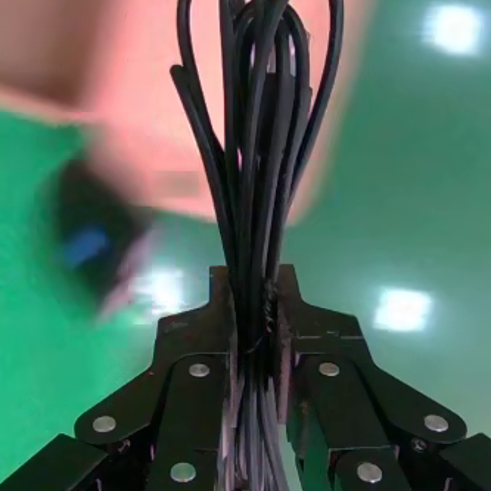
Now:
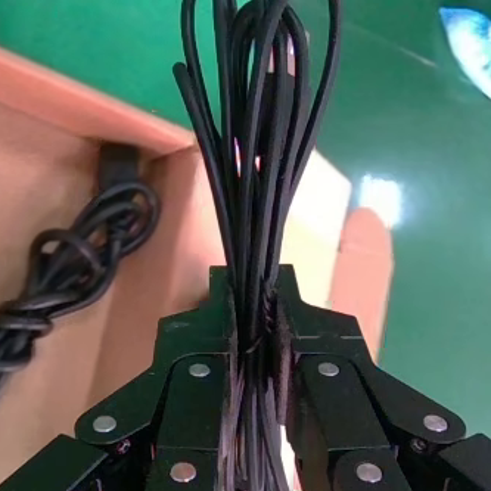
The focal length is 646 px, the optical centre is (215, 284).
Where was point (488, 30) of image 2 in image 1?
out of view
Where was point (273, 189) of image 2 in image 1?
moved
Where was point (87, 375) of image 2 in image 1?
out of view
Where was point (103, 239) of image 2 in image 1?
out of view
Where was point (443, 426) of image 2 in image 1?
on the gripper
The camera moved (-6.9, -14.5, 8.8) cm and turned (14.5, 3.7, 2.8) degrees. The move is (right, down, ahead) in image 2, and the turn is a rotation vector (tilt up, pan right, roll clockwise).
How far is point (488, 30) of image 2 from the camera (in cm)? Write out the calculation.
In image 1: out of view, so can't triangulate
Depth ~ 161.9 cm
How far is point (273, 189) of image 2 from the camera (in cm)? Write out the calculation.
In image 1: it moved, so can't triangulate
Depth ~ 13.8 cm
